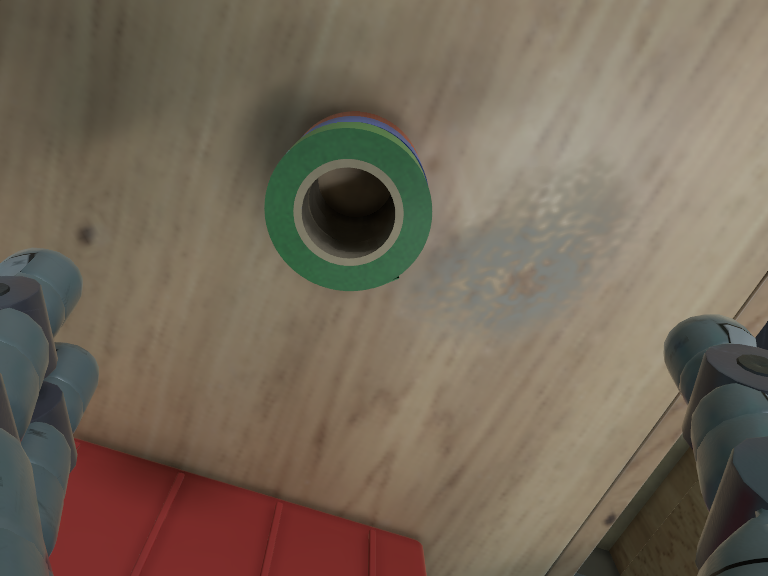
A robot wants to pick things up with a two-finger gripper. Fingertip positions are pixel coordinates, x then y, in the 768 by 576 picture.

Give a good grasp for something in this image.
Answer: [[251, 175], [449, 212]]

